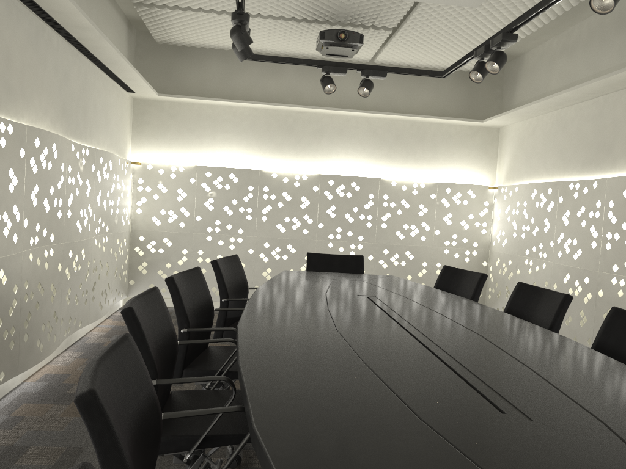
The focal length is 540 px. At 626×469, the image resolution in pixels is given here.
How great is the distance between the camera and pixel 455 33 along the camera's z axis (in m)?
4.21

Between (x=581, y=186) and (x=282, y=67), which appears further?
(x=282, y=67)

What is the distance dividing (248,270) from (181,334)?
10.0 ft

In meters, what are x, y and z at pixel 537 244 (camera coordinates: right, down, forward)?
(1.92, 0.09, 4.63)

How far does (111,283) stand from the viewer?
181 inches

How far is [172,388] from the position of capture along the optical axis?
309 centimetres

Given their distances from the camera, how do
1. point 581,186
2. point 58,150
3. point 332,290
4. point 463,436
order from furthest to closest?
point 581,186 → point 58,150 → point 332,290 → point 463,436

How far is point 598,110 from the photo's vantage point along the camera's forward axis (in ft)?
13.1

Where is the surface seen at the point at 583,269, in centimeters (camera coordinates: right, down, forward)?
(195, 25, 392)

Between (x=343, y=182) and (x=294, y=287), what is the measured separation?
8.69ft

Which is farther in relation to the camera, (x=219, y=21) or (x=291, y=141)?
(x=291, y=141)

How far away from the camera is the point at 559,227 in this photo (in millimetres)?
4290

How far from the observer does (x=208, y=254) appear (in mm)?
5263

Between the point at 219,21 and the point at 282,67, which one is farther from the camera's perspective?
the point at 282,67

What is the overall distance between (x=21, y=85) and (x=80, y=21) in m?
0.49

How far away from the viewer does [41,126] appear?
311 cm

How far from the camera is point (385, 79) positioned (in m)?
5.48

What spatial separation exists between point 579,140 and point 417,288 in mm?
2118

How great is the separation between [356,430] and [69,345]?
331cm

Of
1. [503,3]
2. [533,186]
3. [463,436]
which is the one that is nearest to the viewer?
[463,436]

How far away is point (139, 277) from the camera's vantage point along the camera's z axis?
521cm

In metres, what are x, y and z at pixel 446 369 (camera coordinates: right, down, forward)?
(0.37, 0.37, 1.51)

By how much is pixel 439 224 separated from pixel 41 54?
12.5 feet
